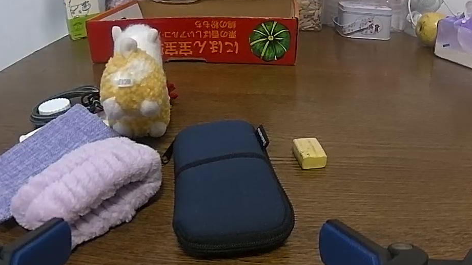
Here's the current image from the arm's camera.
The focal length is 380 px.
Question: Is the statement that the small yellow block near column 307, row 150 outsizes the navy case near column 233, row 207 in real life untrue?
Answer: yes

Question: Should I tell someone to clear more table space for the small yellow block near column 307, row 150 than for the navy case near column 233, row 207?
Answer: no

